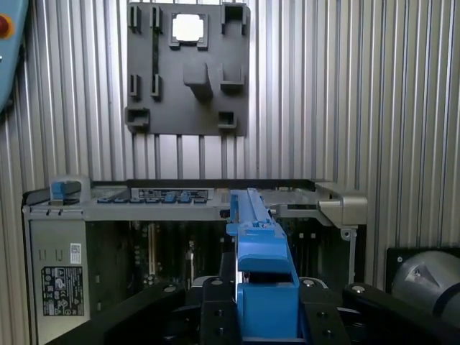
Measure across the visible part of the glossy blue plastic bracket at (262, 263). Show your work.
Actual size ≈ 1.9 cm
Edges: (238, 267), (291, 260)
Apparent size = √((291 − 238)² + (267 − 260)²) = 53 px
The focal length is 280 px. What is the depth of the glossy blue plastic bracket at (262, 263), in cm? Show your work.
Distance from the camera = focal length × actual size / apparent size = 280 × 1.9 / 53 = 10.0 cm
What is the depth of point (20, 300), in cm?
51.9
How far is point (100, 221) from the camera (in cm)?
37.4
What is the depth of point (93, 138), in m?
0.491
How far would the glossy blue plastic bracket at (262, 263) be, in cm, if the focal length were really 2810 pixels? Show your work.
Distance from the camera = focal length × actual size / apparent size = 2810 × 1.9 / 53 = 100.7 cm
